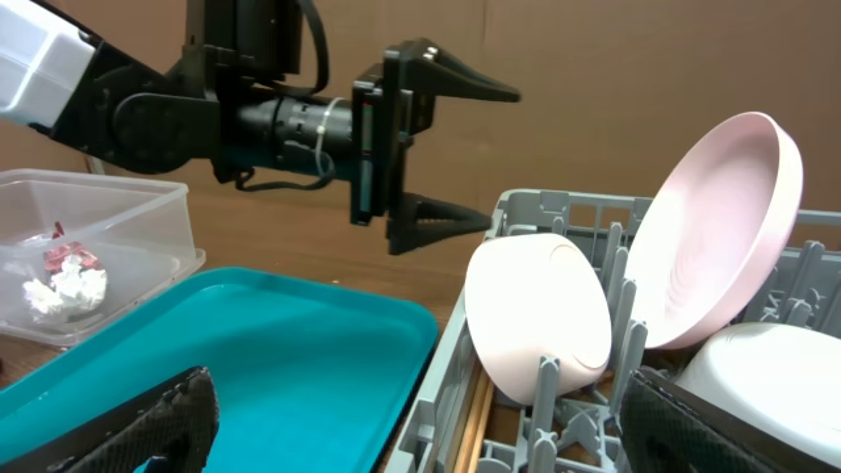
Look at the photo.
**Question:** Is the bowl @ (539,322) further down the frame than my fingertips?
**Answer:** no

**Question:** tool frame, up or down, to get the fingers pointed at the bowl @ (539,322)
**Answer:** down

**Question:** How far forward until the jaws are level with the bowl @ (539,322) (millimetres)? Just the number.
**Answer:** 127

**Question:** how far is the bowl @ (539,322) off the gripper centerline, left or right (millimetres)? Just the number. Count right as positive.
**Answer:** +69

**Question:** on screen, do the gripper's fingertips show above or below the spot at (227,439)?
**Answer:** above

